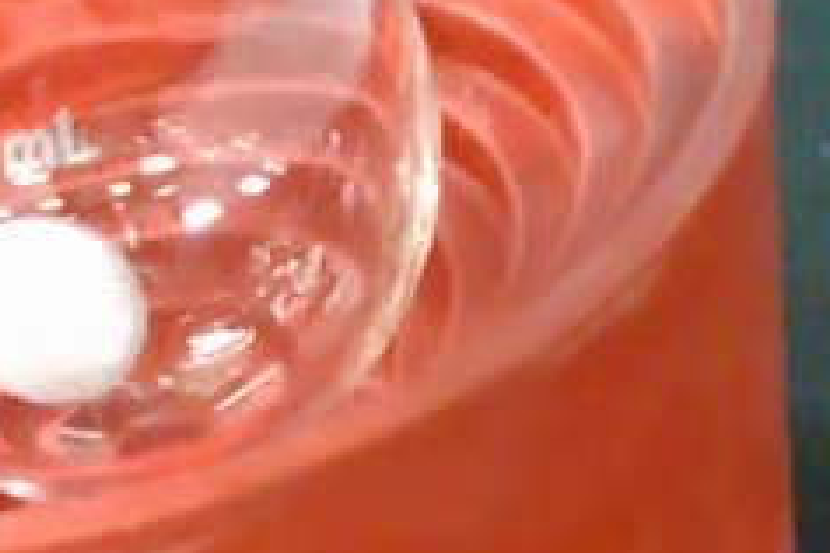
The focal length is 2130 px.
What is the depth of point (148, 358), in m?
0.140
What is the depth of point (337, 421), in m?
0.117
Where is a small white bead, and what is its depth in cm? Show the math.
Position in the image: (36, 309)
Endpoints: (43, 218), (43, 404)
Size in the image = 404 − 218 = 186 px
True size ≈ 1.2 cm
Distance = focal length × true size ÷ size in the image = 2130 × 1.2 ÷ 186 = 13.7 cm
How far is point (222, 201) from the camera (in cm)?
13.9
